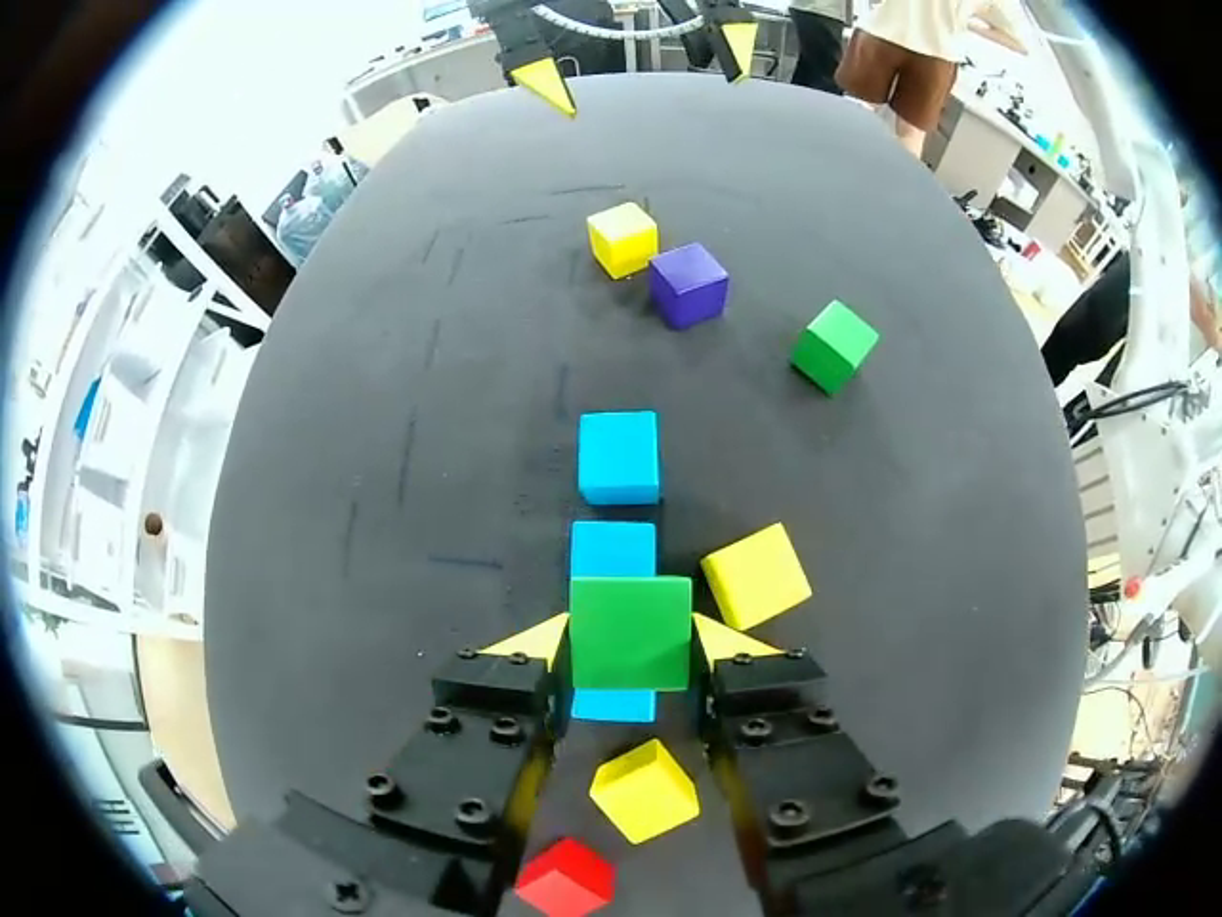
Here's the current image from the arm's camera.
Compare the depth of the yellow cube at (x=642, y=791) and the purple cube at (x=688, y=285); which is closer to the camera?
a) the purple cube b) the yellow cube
b
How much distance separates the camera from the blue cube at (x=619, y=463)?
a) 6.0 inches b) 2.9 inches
a
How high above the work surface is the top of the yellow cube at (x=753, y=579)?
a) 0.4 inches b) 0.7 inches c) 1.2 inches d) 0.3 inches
c
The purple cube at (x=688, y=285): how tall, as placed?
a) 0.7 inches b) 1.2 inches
b
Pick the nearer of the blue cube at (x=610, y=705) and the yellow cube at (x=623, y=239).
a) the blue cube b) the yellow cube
a
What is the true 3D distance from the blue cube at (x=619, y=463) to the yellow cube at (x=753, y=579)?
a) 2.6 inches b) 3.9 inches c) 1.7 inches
a
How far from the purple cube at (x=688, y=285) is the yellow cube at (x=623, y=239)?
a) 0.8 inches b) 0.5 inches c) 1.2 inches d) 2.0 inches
d
